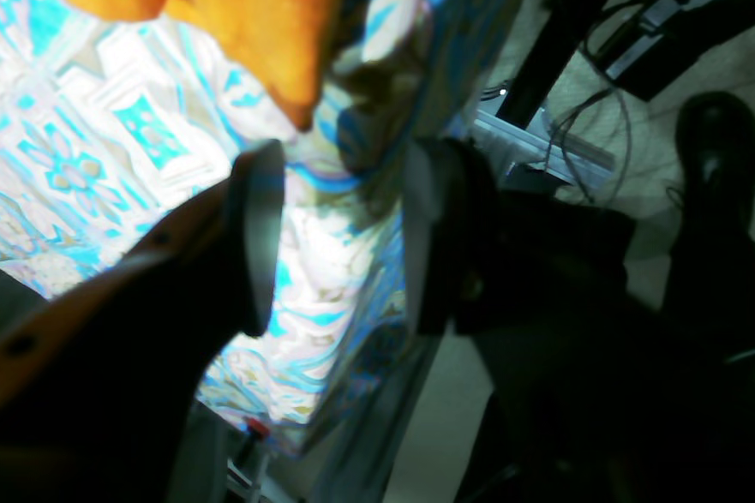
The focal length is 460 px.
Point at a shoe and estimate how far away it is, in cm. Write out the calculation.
Location: (717, 131)
Edge pixels: (707, 218), (728, 93)
Size in the image = √((728 − 707)² + (218 − 93)²) = 127 px
True size ≈ 19.9 cm
Depth = focal length × true size / size in the image = 460 × 19.9 / 127 = 72.1 cm
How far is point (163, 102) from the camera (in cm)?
16.5
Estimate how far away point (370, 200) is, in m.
0.15
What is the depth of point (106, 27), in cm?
15.4
